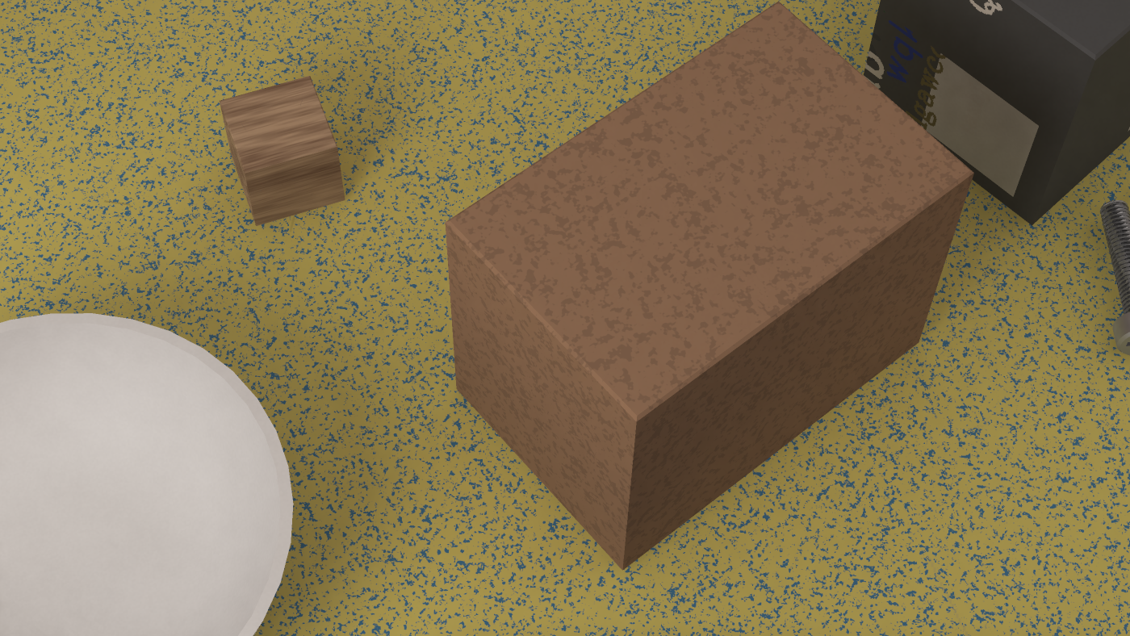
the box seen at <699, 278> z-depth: 454 mm.
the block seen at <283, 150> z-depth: 539 mm.
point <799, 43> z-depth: 491 mm.
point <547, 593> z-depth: 501 mm.
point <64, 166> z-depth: 568 mm.
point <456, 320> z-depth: 497 mm.
